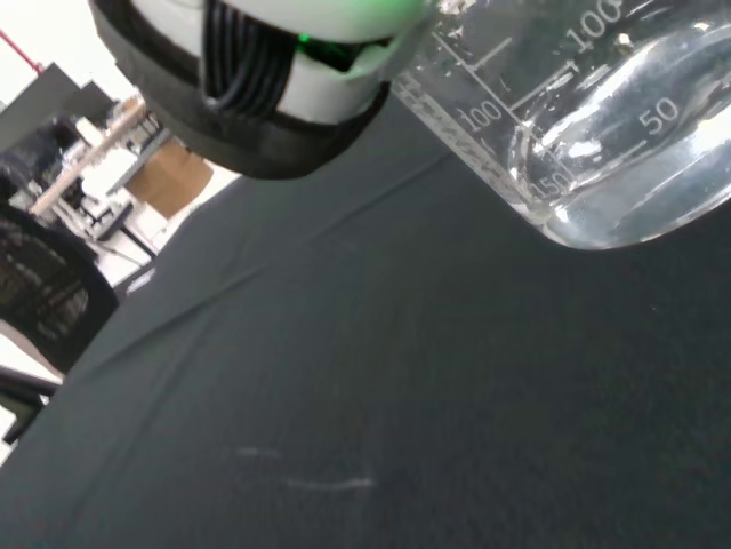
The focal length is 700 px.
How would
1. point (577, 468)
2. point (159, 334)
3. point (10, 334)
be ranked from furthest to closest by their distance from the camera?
point (10, 334)
point (159, 334)
point (577, 468)

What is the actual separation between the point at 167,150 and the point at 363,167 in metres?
2.054

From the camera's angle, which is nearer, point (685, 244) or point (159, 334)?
point (685, 244)

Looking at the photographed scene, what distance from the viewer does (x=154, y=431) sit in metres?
0.458

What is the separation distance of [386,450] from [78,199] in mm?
5318

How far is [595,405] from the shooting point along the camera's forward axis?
228 millimetres

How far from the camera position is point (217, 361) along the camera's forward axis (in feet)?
1.563

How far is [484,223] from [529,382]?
13.2cm

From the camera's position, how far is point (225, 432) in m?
0.390

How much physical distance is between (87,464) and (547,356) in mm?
365

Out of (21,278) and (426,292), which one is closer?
(426,292)

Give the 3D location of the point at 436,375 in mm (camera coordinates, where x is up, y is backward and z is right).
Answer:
(-43, -298, 29)

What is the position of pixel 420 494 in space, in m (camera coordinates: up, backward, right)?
(-0.079, -0.251, 0.019)

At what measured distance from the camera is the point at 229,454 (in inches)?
14.47

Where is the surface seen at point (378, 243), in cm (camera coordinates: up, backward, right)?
(2.1, -44.6, 0.7)

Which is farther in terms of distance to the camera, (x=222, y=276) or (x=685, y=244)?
(x=222, y=276)

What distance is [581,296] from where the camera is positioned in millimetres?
273

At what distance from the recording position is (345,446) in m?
0.304

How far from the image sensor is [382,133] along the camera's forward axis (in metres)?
0.625

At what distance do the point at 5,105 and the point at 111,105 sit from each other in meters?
0.777

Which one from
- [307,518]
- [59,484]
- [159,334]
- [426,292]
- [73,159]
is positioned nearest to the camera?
[307,518]

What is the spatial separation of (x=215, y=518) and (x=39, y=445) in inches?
13.59

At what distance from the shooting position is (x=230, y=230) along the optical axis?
0.730 metres
